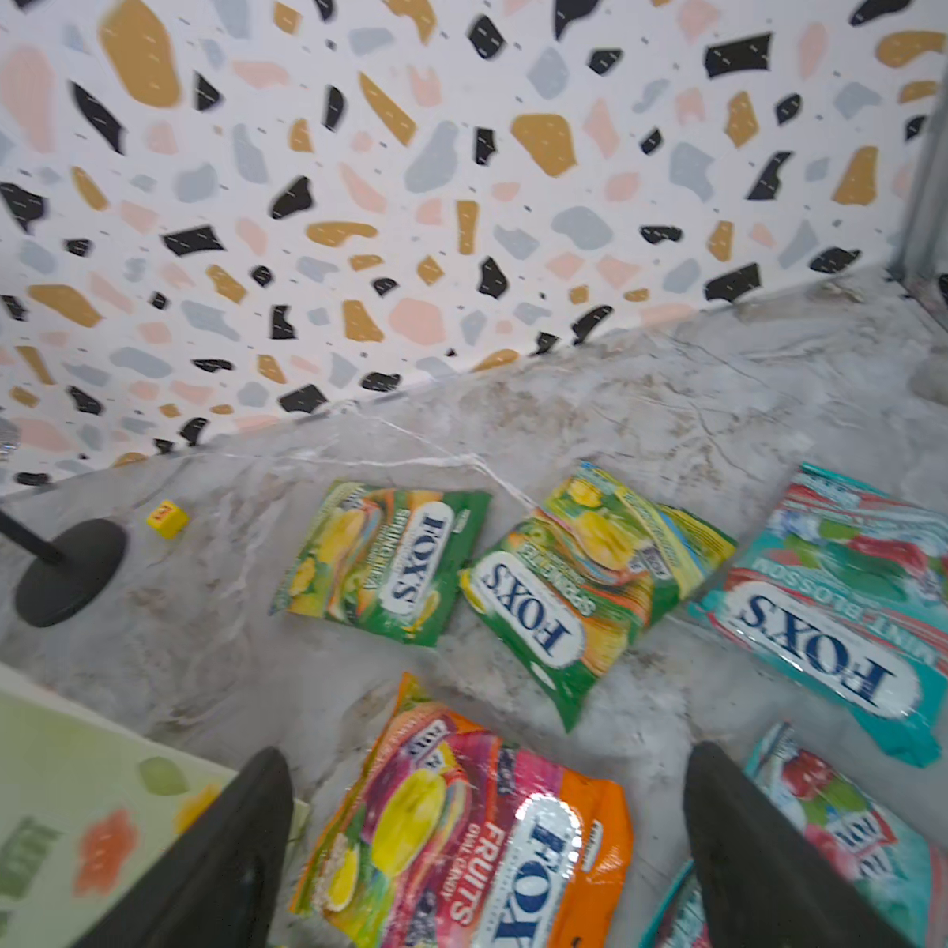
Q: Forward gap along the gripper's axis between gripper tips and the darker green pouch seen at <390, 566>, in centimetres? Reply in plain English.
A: In the gripper's forward direction, the gap from the tips to the darker green pouch seen at <390, 566> measures 29 cm.
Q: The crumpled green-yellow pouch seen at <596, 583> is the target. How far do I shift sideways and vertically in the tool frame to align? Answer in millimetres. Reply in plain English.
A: To center the crumpled green-yellow pouch seen at <596, 583> on the tool axis, the gripper moves 76 mm to the right and 137 mm down.
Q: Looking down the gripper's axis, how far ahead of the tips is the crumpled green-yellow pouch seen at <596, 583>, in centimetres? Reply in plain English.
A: Along the gripper's pointing direction, the crumpled green-yellow pouch seen at <596, 583> lies ahead of the fingertips by 23 cm.
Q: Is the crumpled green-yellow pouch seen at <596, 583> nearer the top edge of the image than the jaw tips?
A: Yes.
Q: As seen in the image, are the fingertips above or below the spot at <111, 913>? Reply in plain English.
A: The fingertips appear above the spot at <111, 913> in the image.
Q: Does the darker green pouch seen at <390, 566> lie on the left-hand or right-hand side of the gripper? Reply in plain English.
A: The darker green pouch seen at <390, 566> is positioned to the gripper's left.
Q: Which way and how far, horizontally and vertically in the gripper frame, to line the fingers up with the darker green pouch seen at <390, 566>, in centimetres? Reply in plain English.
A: Aligning the claw with the darker green pouch seen at <390, 566> in gripper coordinates takes 7 cm to the left and 17 cm down.
